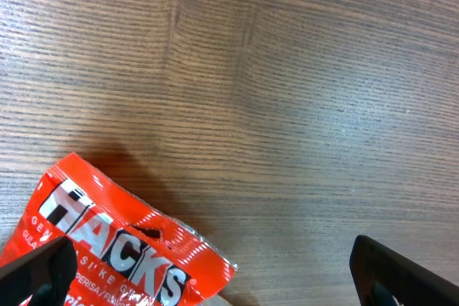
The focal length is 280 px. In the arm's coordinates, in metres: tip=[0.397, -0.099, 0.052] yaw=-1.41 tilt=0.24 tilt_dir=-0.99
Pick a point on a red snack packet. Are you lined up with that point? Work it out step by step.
Red snack packet: at (150, 263)
Going straight down, the gripper lands at: (186, 174)
Error right in the image: about -0.022 m
Error up in the image: about -0.037 m
Image right, in the arm's axes = (cos(yaw), sin(yaw)) = (cos(-1.41), sin(-1.41)) = (0.160, -0.987)
Image up, in the arm's axes = (-sin(yaw), cos(yaw)) = (0.987, 0.160)
Move = error right * image right + error up * image up = -0.022 * (0.160, -0.987) + (-0.037) * (0.987, 0.160) = (-0.040, 0.016) m
Goal = tip + move = (0.397, -0.099) + (-0.040, 0.016) = (0.357, -0.083) m
Length of the move = sqrt((-0.040)^2 + 0.016^2) = 0.043 m
Lined up (within 0.02 m)? 0.043 >= 0.02, so no
